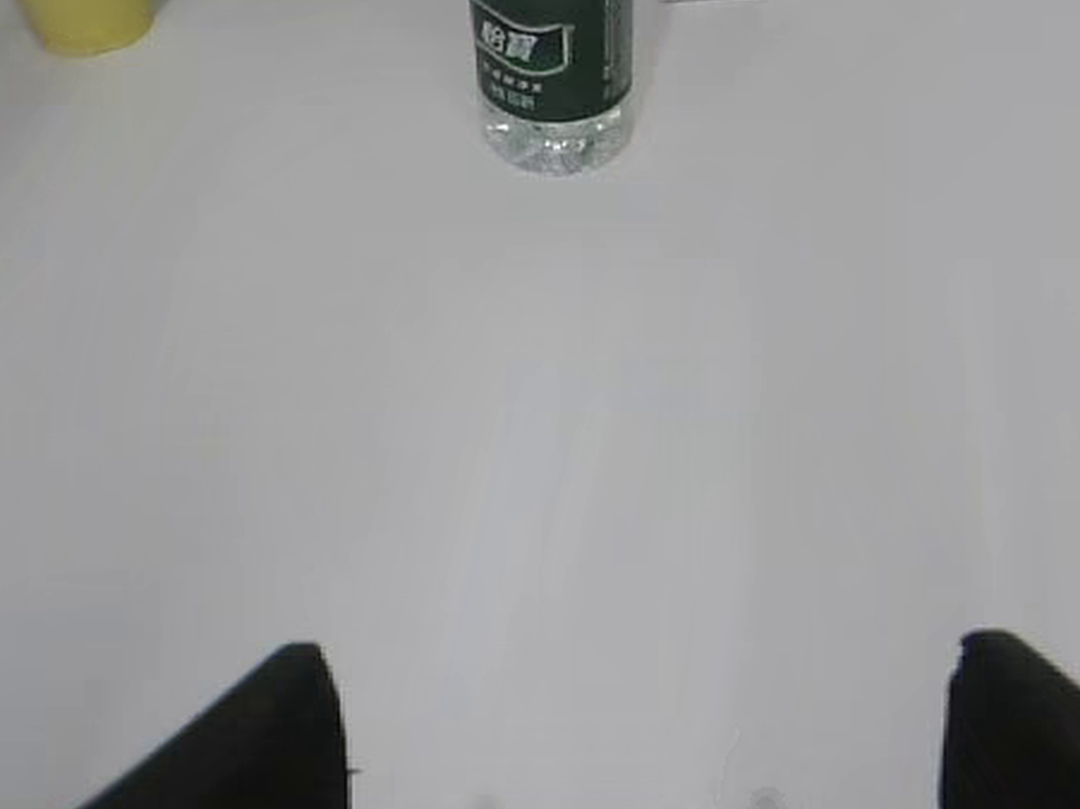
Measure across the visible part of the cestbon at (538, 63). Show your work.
Actual span: about 5.4 cm
Endpoints: (475, 63), (630, 63)
Span in the image = 630 - 475 = 155 px
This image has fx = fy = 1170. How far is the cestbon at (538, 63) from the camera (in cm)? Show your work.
Distance = focal length * actual span / span in the image = 1170 * 5.4 / 155 = 40.8 cm
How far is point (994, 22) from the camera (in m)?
0.491
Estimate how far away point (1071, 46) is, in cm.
48.2
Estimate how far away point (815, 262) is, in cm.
40.4
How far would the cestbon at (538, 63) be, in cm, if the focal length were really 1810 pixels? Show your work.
Distance = focal length * actual span / span in the image = 1810 * 5.4 / 155 = 63.1 cm
